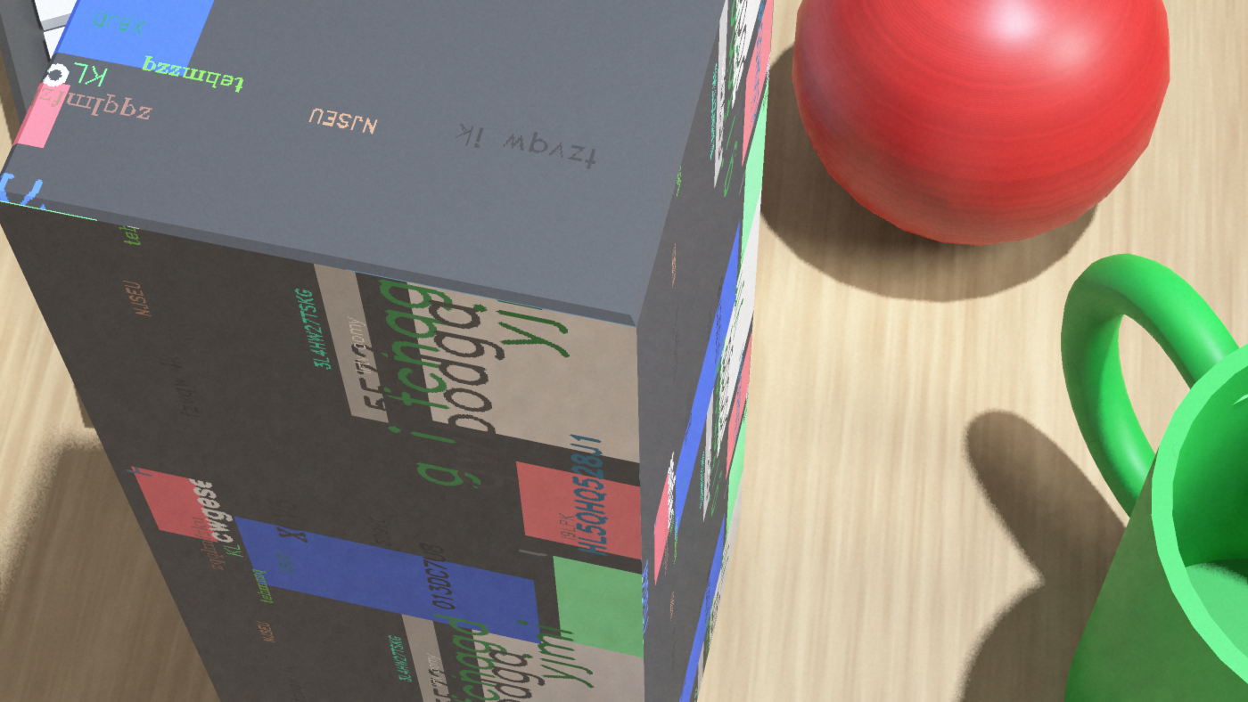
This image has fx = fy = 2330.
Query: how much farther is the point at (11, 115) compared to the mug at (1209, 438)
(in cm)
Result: 11.2 cm
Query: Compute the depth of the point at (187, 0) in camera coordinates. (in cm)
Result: 24.4 cm
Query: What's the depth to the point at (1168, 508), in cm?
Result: 33.7 cm
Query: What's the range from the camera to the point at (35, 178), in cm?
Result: 23.3 cm
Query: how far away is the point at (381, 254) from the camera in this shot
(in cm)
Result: 22.8 cm
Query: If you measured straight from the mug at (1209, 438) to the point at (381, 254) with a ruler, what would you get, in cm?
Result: 18.3 cm
